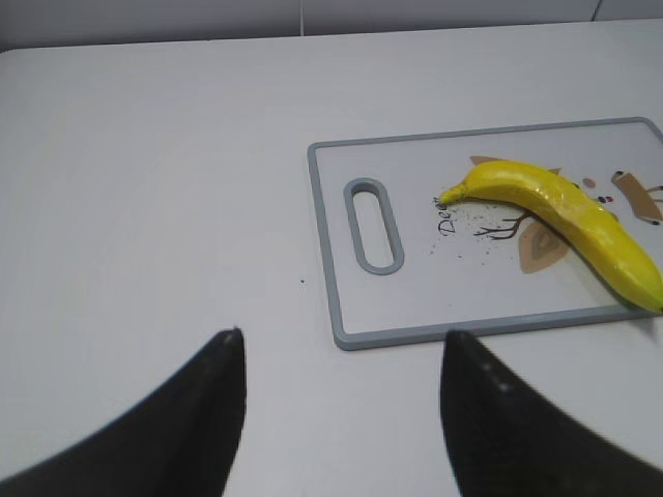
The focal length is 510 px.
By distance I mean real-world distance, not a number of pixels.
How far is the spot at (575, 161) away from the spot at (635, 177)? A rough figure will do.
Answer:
Just about 53 mm.
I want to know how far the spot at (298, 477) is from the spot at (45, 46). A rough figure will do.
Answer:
Looks like 618 mm.
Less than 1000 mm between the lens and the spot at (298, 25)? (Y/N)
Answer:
Y
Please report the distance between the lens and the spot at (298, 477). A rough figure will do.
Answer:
About 315 mm from the camera.
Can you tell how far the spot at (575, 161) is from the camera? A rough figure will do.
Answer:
489 mm from the camera.
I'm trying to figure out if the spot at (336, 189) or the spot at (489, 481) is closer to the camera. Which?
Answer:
It looks like the spot at (489, 481) is nearer.
